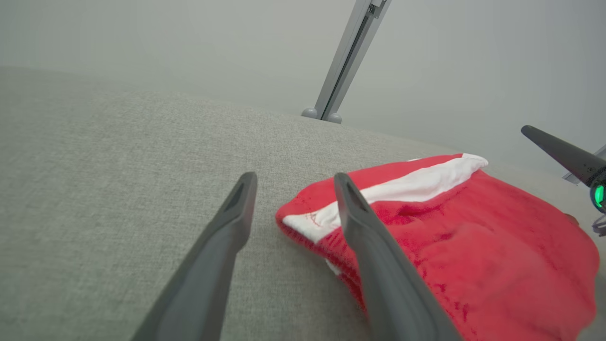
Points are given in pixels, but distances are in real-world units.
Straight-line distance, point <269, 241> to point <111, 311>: 8.0 cm.
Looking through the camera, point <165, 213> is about 13.8 cm away.
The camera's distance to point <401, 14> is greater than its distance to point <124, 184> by 32.0 cm.
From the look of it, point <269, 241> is 14.4 cm from the camera.
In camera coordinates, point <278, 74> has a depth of 51.7 cm.
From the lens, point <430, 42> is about 50.6 cm away.
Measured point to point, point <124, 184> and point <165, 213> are 3.6 cm apart.
